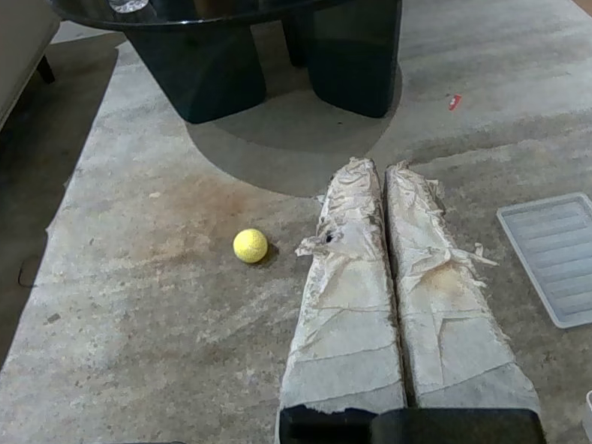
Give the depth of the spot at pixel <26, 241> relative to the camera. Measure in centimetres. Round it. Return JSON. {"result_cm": 116}
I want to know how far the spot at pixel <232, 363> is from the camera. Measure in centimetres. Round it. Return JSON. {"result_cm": 84}
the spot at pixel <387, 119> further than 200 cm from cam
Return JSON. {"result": false}
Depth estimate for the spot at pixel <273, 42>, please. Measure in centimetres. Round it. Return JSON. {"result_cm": 160}
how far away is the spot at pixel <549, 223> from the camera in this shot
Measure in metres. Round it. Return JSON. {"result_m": 0.89}
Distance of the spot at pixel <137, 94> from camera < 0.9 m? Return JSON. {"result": false}
